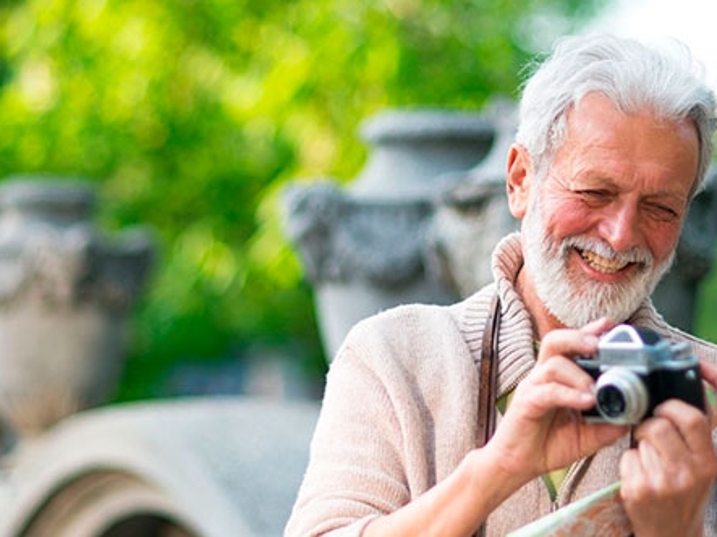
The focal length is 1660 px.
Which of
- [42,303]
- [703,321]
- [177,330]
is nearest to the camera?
[42,303]

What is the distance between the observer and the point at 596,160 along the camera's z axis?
8.15 ft

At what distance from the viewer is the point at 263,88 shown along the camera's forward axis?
33.4 feet

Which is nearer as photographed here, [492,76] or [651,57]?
[651,57]

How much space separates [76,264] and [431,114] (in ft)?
7.82

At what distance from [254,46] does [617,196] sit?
9.07m

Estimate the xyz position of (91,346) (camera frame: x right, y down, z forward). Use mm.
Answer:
(-1209, 357, 7628)

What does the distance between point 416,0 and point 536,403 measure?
8618mm

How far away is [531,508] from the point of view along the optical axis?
2619 mm

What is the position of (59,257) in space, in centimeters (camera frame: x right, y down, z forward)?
(-131, -5, 739)

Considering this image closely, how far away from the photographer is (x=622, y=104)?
2.49 m

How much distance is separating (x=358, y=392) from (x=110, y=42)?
9.25 metres

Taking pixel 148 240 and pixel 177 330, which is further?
pixel 177 330

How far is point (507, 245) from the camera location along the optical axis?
9.18 ft

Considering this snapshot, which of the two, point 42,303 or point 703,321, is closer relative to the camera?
point 42,303

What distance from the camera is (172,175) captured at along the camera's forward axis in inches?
482

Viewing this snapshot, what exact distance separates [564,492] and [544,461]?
0.36 metres

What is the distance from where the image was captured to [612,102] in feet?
8.20

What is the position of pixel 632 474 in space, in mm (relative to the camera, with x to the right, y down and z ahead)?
(362, 273, 2176)

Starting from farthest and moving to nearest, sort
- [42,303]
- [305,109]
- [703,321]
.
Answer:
[703,321] → [305,109] → [42,303]

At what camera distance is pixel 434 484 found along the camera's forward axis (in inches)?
104

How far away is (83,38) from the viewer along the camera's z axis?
38.3ft

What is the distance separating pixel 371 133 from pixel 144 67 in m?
6.04
